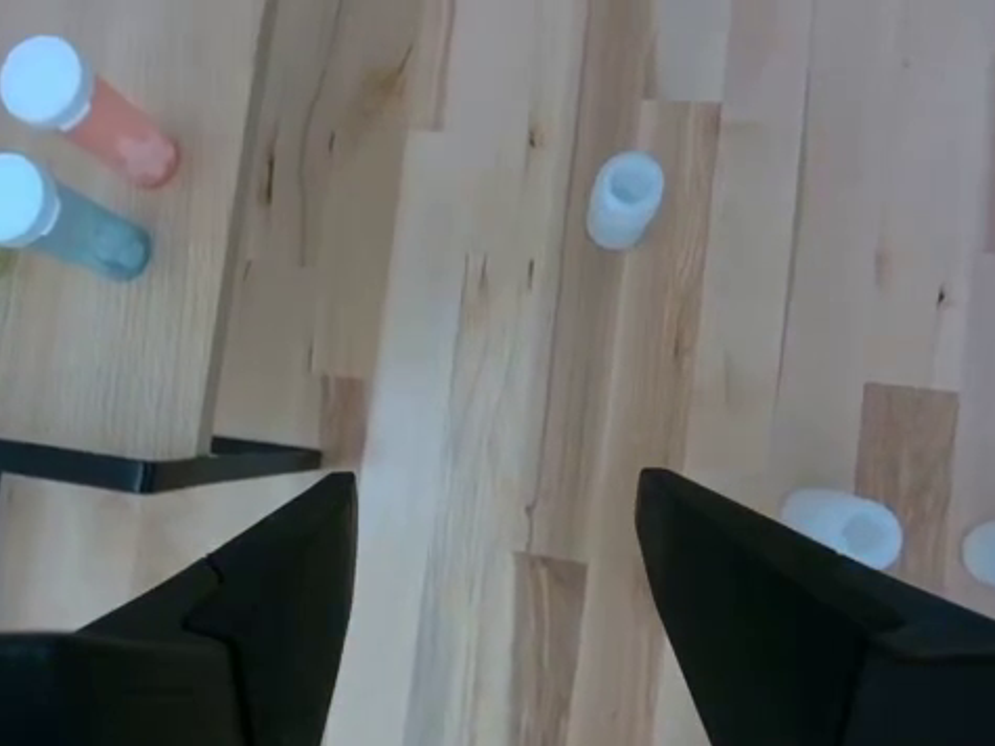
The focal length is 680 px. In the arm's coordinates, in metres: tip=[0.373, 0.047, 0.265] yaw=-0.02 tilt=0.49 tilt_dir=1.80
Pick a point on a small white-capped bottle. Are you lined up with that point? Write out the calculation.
Small white-capped bottle: at (24, 210)
Going straight down, the gripper lands at: (518, 479)
Offset right in the picture ≈ -0.140 m
Offset up in the picture ≈ 0.080 m
Picture right, in the arm's axes = (cos(yaw), sin(yaw)) = (cos(-0.02), sin(-0.02)) = (1.000, -0.020)
Picture up, in the arm's axes = (-sin(yaw), cos(yaw)) = (0.020, 1.000)
Move = offset right * picture right + offset up * picture up = -0.140 * (1.000, -0.020) + 0.080 * (0.020, 1.000) = (-0.138, 0.083) m
New position = tip + move = (0.373, 0.047) + (-0.138, 0.083) = (0.235, 0.130) m
Distance to move = sqrt((-0.138)^2 + 0.083^2) = 0.161 m
Lined up (within 0.02 m)? 0.161 >= 0.02, so no
